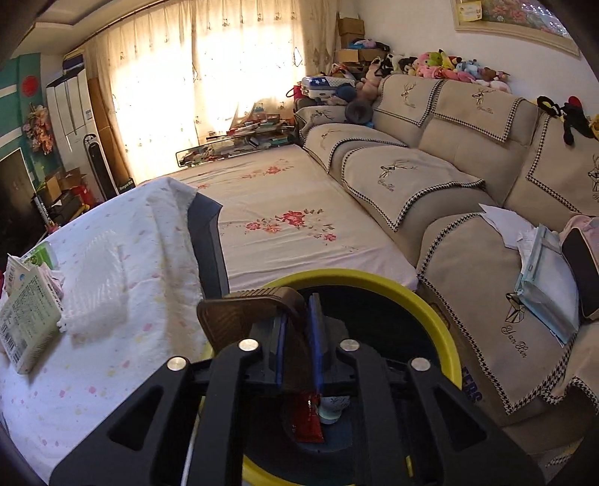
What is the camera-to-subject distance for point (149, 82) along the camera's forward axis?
1691 mm

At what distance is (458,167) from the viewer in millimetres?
990

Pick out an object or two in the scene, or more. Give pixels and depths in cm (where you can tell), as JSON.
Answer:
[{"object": "ribbed brown plastic tray", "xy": [239, 310]}, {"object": "yellow-rimmed black bin", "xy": [387, 317], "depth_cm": 23.6}]

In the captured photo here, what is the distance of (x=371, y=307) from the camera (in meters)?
0.25

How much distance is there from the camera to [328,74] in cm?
212.5

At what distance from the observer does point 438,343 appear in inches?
6.89

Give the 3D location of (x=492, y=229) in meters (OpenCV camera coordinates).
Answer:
(0.640, -0.050, 0.553)

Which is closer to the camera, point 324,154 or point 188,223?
point 188,223

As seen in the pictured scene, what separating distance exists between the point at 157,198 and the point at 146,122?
2.65 meters

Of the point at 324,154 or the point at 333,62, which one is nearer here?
the point at 324,154

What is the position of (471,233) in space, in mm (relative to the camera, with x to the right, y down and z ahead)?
(546, -34, 569)

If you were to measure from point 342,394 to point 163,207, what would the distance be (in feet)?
1.11

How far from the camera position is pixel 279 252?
1010 mm

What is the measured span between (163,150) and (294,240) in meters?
2.26

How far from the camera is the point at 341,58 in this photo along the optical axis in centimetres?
186.0

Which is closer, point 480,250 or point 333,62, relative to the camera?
point 480,250

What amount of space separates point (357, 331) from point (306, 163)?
5.703 ft

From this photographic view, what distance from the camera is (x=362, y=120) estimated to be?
1.74 metres
